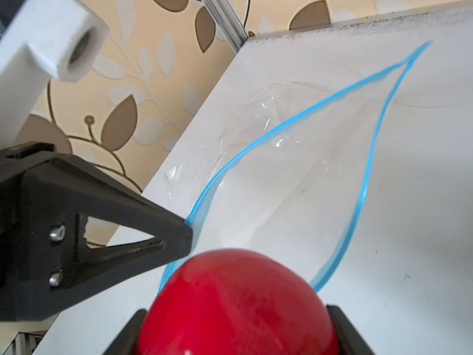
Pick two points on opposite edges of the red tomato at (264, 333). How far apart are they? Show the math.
True size ≈ 5.2 cm
Edge pixels: (140, 333), (334, 333)
Size in the image = 334 - 140 = 194 px
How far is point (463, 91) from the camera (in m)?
0.274
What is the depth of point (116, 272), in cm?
13.9
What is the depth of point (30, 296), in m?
0.120
